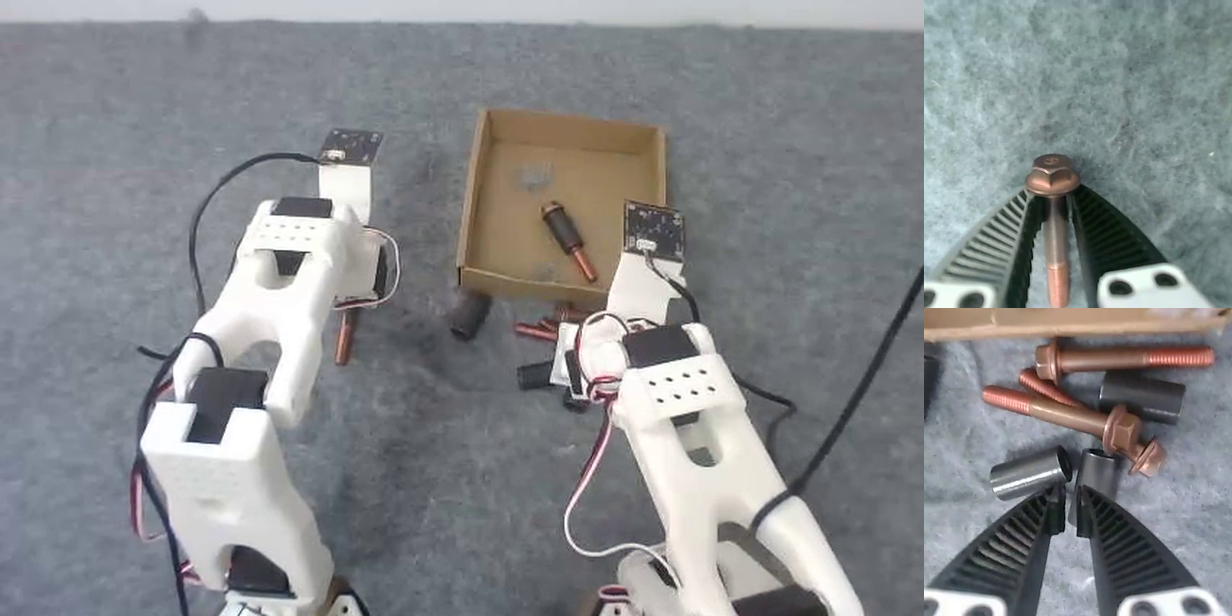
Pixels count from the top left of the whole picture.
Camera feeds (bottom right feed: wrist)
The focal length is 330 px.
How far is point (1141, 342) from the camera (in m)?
0.150
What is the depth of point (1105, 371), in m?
0.148
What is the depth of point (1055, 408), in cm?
14.4
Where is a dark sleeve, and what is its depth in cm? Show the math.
Pixel: (1142, 397)
Edge pixels: (1100, 386), (1181, 404)
Size in pixels = sqrt((1181 - 1100)**2 + (404 - 386)**2) = 83 px
True size ~ 3.4 cm
Distance = focal length * true size / size in pixels = 330 * 3.4 / 83 = 13.5 cm
